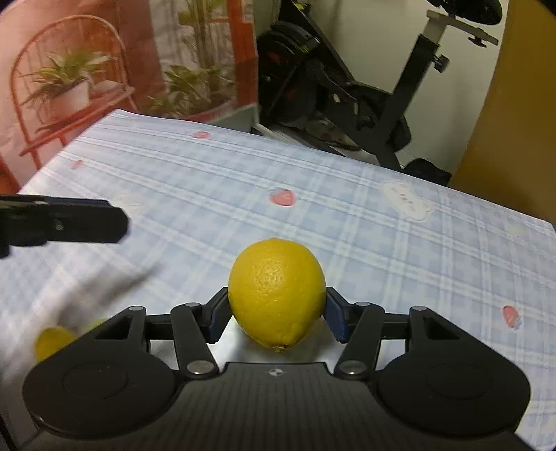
grip width for the lemon (centimeters) = 5
spatial distance the desk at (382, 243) to the lemon at (277, 293) (centimeters) = 15
the desk or the lemon farther away = desk
